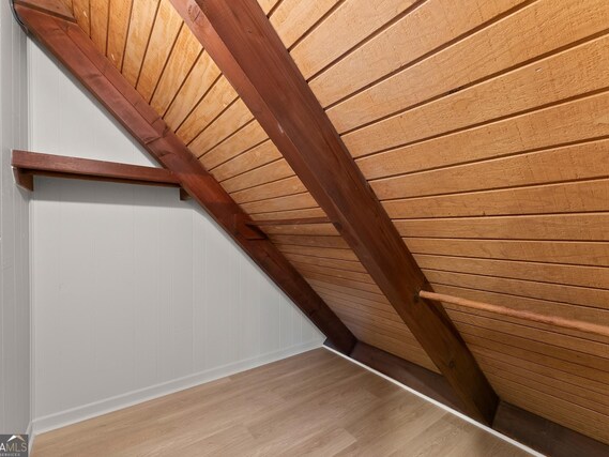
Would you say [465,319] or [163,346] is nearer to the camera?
[465,319]

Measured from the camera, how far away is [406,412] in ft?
5.74

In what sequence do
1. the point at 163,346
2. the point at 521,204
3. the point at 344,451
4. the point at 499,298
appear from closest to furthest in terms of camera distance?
the point at 521,204, the point at 499,298, the point at 344,451, the point at 163,346

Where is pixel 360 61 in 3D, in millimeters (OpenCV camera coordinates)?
(155, -463, 767)

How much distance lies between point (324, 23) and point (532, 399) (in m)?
2.04

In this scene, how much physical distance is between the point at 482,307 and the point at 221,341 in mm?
1740

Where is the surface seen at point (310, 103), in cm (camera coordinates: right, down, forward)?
(2, -42, 92)

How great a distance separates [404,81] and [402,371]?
203 cm

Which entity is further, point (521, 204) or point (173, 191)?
point (173, 191)

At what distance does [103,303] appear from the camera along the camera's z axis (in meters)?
1.63

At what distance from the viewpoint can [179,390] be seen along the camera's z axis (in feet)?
6.22

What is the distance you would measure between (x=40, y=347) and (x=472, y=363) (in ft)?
7.83

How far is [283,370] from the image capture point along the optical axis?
2201 millimetres

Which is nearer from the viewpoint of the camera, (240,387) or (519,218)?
(519,218)

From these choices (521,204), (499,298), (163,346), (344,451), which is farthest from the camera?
(163,346)

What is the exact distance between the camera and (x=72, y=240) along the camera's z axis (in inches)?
60.7

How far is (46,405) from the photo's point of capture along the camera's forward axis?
1.50 m

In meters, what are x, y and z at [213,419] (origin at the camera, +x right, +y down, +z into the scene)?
(-0.54, 1.14, 1.65)

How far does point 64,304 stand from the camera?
153 centimetres

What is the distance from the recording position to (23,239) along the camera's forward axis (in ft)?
4.23

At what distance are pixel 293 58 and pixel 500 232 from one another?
0.89 meters

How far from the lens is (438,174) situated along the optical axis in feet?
3.02

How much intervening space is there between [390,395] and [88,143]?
2.47 meters
